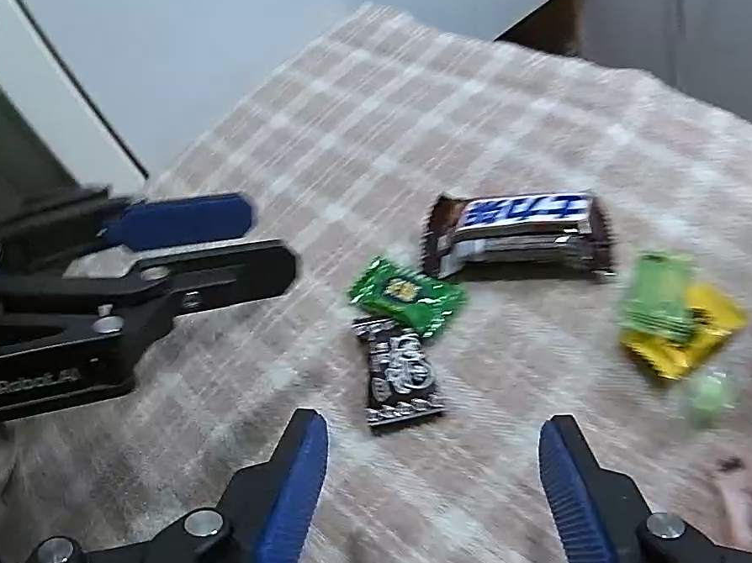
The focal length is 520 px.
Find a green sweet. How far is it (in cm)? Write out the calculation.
Position in the image: (394, 291)
Opposite edges: (394, 319), (418, 273)
Size in pixels = sqrt((418 - 394)**2 + (319 - 273)**2) = 52 px
True size ~ 2.2 cm
Distance = focal length * true size / size in pixels = 520 * 2.2 / 52 = 22.0 cm
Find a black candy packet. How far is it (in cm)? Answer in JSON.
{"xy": [404, 390], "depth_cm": 19.0}
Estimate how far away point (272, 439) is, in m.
0.194
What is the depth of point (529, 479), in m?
0.168
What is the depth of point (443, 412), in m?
0.188
